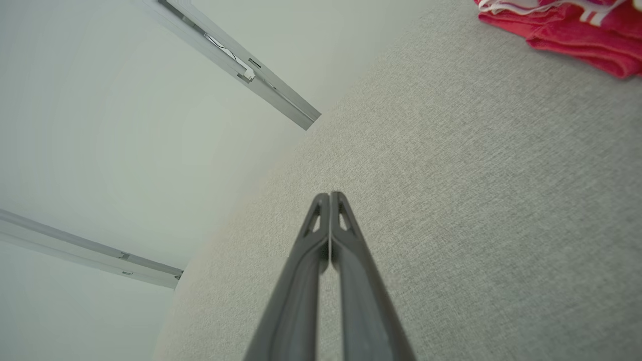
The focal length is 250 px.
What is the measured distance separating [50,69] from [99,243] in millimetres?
753

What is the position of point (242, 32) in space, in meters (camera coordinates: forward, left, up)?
(0.608, 0.193, 0.367)

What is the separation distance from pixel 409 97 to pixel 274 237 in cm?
23.7

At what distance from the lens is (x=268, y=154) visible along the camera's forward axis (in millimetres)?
837

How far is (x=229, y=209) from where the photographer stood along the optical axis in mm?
975

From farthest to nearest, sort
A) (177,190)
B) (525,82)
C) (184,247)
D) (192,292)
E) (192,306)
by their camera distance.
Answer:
(184,247), (177,190), (192,292), (192,306), (525,82)

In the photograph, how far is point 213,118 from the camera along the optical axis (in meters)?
0.742

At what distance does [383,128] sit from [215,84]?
0.583 m

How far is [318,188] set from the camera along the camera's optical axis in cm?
30.6

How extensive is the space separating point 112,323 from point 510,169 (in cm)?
125.9

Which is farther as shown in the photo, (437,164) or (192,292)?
(192,292)

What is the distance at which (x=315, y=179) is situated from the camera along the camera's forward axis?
0.323 meters

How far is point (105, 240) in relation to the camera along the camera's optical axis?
3.373 feet

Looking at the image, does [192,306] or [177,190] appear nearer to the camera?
[192,306]

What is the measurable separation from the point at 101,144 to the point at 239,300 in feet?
2.542

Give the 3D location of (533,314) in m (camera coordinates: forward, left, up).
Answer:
(0.120, -0.108, -0.068)

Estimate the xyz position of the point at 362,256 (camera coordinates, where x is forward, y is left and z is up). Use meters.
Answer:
(0.072, -0.012, -0.023)

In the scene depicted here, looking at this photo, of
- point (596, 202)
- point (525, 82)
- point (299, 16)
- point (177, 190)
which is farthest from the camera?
point (177, 190)

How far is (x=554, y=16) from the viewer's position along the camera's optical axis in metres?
0.168

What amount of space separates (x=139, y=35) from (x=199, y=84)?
0.169 m

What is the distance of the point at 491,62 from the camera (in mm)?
204

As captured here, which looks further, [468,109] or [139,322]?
[139,322]

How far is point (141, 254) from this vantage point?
110.7 cm
